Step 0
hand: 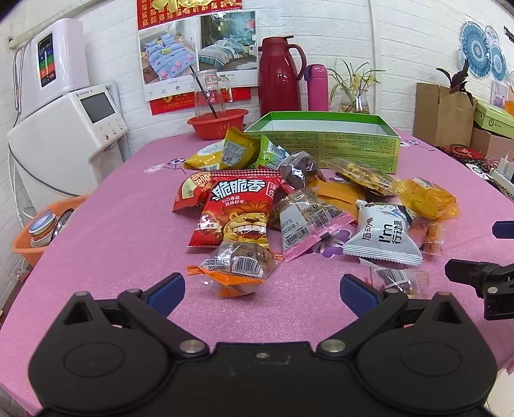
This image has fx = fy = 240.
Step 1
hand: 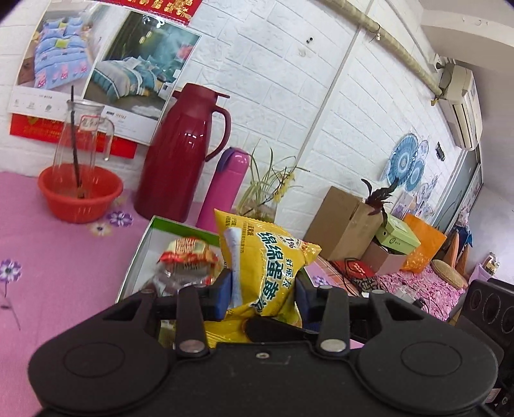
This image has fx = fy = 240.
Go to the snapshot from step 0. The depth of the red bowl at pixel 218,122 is 0.612 m.
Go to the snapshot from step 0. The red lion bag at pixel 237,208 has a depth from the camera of 0.264 m.
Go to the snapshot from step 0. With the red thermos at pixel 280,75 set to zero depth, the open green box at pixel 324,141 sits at -0.243 m.
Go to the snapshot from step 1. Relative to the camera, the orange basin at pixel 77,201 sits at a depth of 0.304 m.
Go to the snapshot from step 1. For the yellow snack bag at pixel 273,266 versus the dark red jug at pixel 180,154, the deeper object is the dark red jug.
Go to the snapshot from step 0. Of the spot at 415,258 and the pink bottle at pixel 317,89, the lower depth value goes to the spot at 415,258.
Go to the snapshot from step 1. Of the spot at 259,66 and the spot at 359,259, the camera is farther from the spot at 359,259.
